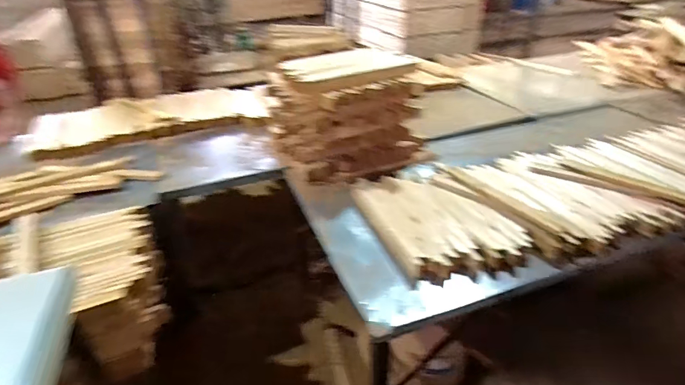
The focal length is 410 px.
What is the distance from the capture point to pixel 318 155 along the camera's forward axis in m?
1.660

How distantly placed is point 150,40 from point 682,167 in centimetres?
276.7

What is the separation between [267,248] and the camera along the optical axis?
1.995 metres

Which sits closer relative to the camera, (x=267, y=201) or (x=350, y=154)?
(x=350, y=154)

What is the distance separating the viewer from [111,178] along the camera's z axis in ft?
5.367

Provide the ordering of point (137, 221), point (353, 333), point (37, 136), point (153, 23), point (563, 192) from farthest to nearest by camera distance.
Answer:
point (153, 23) > point (37, 136) > point (353, 333) > point (563, 192) > point (137, 221)

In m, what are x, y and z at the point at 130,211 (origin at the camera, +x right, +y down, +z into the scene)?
(-0.722, 0.065, 1.414)

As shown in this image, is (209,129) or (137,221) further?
(209,129)

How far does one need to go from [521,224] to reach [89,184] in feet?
5.297

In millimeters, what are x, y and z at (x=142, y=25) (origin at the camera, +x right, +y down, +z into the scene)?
(-1184, -988, 2453)

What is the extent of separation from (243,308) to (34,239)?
3.170 feet

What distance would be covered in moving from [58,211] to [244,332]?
0.952 m

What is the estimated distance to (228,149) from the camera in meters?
1.928

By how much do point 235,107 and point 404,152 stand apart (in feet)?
3.684

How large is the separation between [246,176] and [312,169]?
0.318m

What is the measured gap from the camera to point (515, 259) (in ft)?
3.956

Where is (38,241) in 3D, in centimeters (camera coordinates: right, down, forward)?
(-87.7, 14.2, 119.7)

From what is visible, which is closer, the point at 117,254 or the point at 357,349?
the point at 117,254

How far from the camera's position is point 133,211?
1.409 metres

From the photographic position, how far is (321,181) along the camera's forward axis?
1.644m

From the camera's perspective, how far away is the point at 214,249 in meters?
1.990

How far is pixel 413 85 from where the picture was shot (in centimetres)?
157.8

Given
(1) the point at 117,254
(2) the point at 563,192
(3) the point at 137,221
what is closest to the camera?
(1) the point at 117,254
